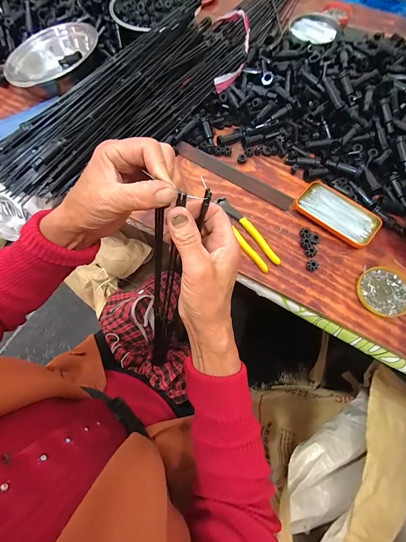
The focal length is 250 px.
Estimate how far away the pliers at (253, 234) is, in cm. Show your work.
Edge pixels: (219, 198), (280, 263)
Actual size across the view ≈ 16.4 cm
Apparent size = sqrt((280 - 219)^2 + (263 - 198)^2) = 89 px
Depth = focal length * actual size / apparent size = 250 * 16.4 / 89 = 46.1 cm
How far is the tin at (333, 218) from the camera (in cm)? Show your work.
Edge pixels: (303, 192), (374, 237)
Actual size across the view ≈ 15.5 cm
Apparent size = sqrt((374 - 303)^2 + (237 - 192)^2) = 84 px
Depth = focal length * actual size / apparent size = 250 * 15.5 / 84 = 46.1 cm
